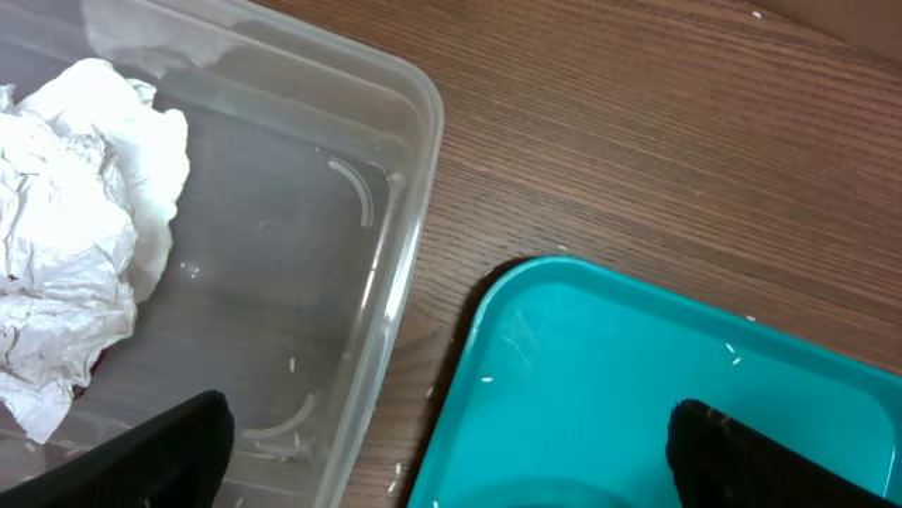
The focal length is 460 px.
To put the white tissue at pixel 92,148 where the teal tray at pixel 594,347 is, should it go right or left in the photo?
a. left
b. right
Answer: b. right
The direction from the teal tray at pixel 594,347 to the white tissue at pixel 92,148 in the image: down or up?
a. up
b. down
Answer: a. up
